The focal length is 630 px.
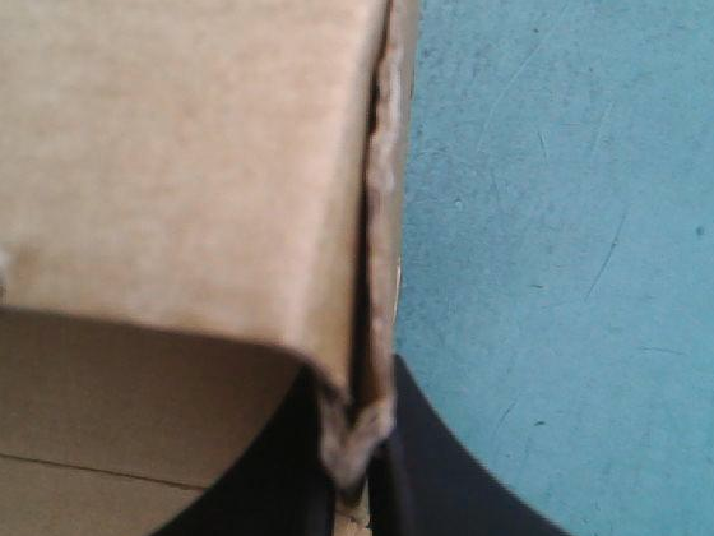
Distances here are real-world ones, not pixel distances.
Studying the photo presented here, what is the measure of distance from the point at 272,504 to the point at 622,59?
280 millimetres

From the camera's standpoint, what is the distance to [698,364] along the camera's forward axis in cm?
26.4

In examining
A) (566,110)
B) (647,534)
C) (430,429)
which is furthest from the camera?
(566,110)

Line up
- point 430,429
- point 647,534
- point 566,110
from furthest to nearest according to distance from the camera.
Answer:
point 566,110 > point 647,534 > point 430,429

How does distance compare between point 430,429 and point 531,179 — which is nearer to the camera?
point 430,429

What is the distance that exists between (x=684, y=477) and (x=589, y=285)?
8.2cm

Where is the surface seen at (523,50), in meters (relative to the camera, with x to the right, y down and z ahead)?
(0.077, -0.101, 0.290)

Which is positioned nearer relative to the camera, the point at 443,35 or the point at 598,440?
the point at 598,440

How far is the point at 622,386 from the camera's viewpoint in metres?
0.262

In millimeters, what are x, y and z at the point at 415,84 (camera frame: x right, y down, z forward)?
(27, -84, 287)

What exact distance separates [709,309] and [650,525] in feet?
0.293

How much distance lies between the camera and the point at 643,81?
286mm

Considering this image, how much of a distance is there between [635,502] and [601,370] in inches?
1.99

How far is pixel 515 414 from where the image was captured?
261mm

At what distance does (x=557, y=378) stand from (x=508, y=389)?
0.068 feet

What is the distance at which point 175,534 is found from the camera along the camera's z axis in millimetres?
67

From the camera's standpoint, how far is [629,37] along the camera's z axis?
0.952 feet

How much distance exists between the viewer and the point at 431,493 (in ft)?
0.249

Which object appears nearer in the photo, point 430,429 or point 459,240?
point 430,429

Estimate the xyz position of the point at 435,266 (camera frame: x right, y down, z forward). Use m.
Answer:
(0.034, -0.001, 0.272)

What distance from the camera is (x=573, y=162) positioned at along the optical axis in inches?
11.01

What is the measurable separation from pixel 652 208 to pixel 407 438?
227 millimetres

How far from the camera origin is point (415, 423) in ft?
0.308
